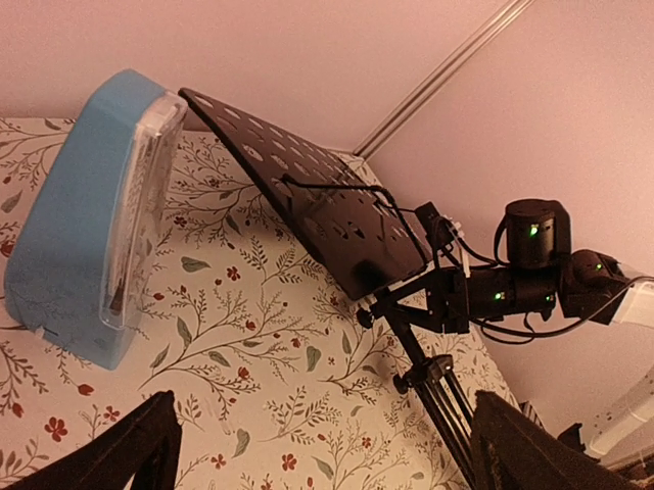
Between the spot at x=442, y=244 and the spot at x=588, y=215, the one lying at greater depth is the spot at x=588, y=215.
The spot at x=248, y=380 is at a depth of 30.0 cm.
The camera is separated from the spot at x=100, y=252 by 15.1 cm.
distance from the spot at x=588, y=215 to the spot at x=248, y=380 is roughly 67.5 cm
Of the spot at x=177, y=355 and the spot at x=468, y=105, the more distant from the viewpoint is the spot at x=468, y=105.
Between the spot at x=177, y=355 and the spot at x=468, y=105, the distance is 72.5 cm.
The estimated depth of the spot at x=312, y=319 from the camera is 40.2 cm.
